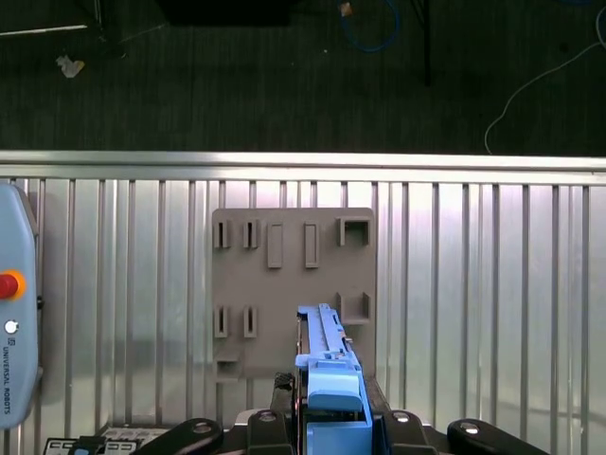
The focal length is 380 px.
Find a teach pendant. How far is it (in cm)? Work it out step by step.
Location: (14, 313)
Edges: (20, 189), (20, 423)
Apparent size = 423 - 189 = 234 px
True size ≈ 28.2 cm
Distance from the camera = focal length · true size / apparent size = 380 · 28.2 / 234 = 45.8 cm
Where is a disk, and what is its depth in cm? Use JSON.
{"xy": [327, 365], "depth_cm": 12.9}
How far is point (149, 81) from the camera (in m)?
1.313
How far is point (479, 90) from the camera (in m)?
1.320
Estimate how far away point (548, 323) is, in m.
0.490
